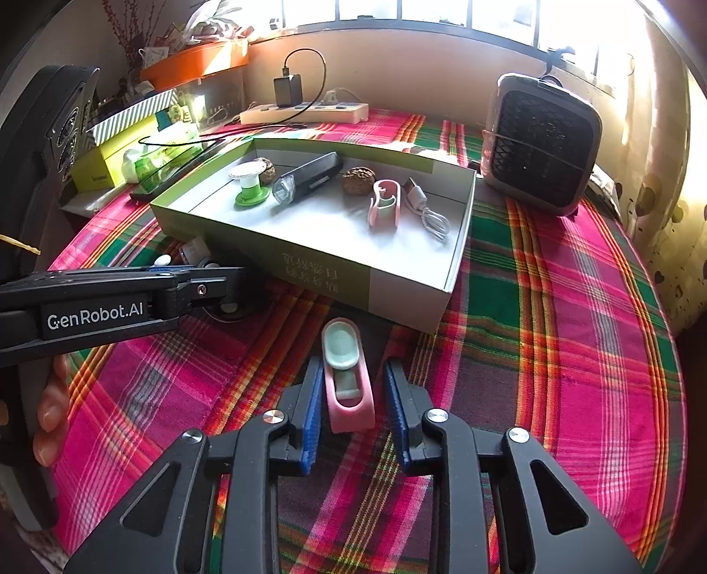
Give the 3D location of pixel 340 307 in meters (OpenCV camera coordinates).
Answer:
(-0.006, 0.006, 0.154)

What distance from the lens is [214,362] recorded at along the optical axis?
5.19 inches

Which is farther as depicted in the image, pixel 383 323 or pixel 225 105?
pixel 225 105

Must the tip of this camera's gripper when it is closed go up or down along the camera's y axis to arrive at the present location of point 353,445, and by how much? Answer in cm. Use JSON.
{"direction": "down", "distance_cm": 2.9}

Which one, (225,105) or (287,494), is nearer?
(287,494)

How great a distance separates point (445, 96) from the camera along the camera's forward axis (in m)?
0.42

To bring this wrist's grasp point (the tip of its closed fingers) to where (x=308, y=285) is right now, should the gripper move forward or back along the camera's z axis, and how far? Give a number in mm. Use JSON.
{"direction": "forward", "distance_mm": 25}

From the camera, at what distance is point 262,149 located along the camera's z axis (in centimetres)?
26.4

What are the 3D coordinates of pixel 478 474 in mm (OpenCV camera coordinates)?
(32, 45, 52)

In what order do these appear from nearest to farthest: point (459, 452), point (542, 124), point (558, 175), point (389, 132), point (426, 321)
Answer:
point (459, 452)
point (426, 321)
point (542, 124)
point (558, 175)
point (389, 132)

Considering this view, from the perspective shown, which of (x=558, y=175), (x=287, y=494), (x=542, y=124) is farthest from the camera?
(x=558, y=175)

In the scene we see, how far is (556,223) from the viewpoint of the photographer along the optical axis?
21.4 cm

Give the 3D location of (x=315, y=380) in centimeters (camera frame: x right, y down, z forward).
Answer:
(-1.4, 3.2, 9.9)

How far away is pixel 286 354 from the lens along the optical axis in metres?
0.14

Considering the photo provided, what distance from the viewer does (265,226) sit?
0.663ft

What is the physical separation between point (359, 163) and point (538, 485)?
0.26m

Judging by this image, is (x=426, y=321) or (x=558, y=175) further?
(x=558, y=175)

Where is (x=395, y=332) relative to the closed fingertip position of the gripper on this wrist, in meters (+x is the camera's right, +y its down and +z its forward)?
(0.022, -0.017, 0.014)

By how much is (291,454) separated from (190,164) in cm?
38.1

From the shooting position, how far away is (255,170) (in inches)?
7.98

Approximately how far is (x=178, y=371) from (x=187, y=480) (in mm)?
99

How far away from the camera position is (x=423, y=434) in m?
0.07

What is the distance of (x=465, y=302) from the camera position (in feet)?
0.51

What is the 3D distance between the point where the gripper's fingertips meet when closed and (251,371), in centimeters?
5.3

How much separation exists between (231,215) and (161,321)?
0.17 m

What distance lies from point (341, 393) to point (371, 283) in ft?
0.18

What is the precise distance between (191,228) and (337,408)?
0.16m
